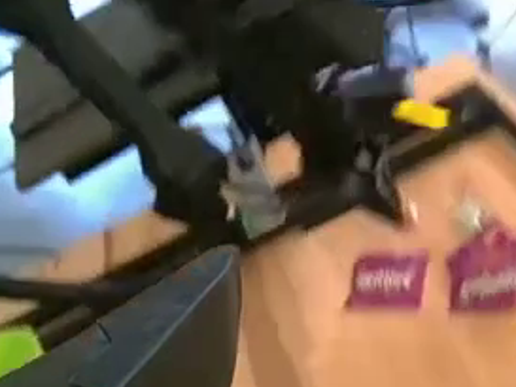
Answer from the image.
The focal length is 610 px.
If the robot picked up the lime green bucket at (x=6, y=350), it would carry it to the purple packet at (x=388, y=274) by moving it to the right in the frame.
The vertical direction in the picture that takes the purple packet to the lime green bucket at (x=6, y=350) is down.
